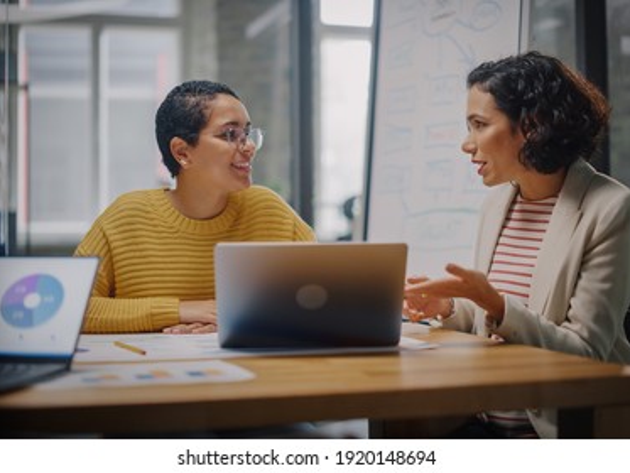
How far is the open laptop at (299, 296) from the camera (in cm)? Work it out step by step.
Edge pixels: (215, 296), (403, 296)
Real size: about 28.6 cm
Apparent size = 403 - 215 = 188 px
Focal length: about 820 px
Depth = focal length * real size / apparent size = 820 * 28.6 / 188 = 124.7 cm
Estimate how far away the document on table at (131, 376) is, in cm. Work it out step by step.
Edge pixels: (36, 384), (254, 376)
Real size: about 28.0 cm
Apparent size = sqrt((254 - 36)^2 + (384 - 376)^2) = 218 px
Depth = focal length * real size / apparent size = 820 * 28.0 / 218 = 105.3 cm
